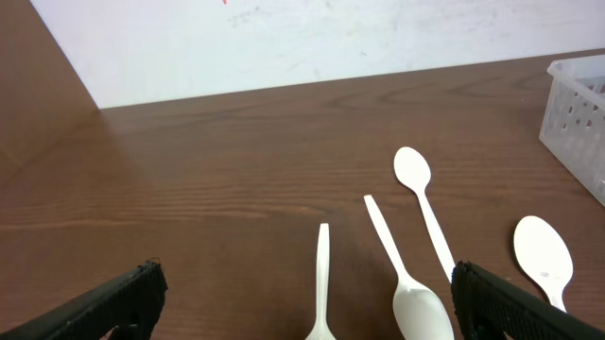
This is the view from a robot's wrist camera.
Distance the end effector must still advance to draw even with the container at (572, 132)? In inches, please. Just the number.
8.6
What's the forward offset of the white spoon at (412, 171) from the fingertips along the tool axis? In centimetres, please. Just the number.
24.1
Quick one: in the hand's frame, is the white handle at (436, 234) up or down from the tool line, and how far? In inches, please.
4.2 down
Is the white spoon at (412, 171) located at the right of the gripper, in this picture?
yes
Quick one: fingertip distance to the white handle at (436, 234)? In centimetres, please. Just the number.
22.6
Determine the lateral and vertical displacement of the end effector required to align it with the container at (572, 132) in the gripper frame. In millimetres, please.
266 to the right and 27 down
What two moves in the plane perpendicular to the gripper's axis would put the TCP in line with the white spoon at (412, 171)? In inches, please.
4.8 to the right and 3.2 down
